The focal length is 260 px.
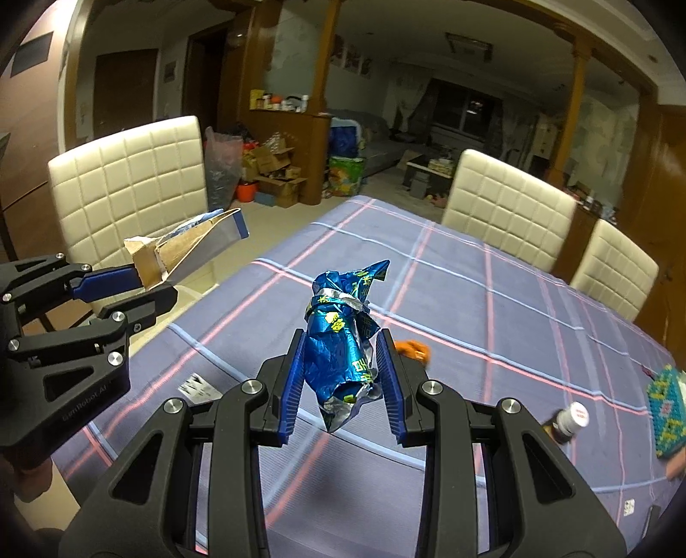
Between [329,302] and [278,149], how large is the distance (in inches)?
92.49

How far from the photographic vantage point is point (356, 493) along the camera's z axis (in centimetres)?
16.2

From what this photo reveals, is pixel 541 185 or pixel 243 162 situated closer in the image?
pixel 541 185

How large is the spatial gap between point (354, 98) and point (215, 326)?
15.804ft

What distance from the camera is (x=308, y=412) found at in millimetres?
220

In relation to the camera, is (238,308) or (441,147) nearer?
(238,308)

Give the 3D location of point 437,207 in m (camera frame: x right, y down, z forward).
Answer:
(1.188, -0.837, 3.065)

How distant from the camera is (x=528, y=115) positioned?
3682 mm

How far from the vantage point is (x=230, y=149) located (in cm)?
193.7

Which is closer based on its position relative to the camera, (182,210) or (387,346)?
(387,346)

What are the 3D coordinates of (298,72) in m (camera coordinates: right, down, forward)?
(-0.441, -2.019, 2.048)

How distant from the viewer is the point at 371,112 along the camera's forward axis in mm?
4673

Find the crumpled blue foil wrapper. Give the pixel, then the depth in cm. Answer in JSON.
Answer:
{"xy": [343, 339], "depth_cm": 10.2}

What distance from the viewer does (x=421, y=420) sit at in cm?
6.4

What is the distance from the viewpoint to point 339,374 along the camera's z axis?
0.300ft

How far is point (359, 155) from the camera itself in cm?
281.3

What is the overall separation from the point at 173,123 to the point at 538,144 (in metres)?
5.084
